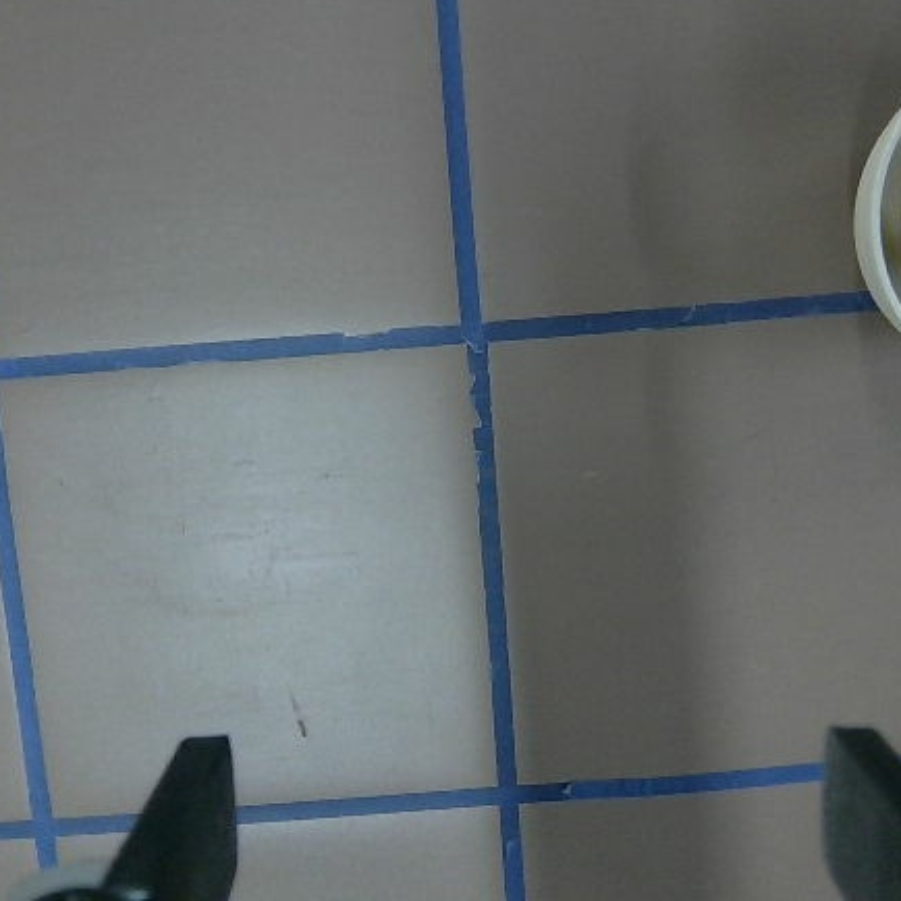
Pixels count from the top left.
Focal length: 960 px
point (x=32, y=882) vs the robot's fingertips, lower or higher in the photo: lower
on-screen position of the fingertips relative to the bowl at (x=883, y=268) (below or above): below
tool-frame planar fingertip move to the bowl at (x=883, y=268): right 17 centimetres, then up 9 centimetres
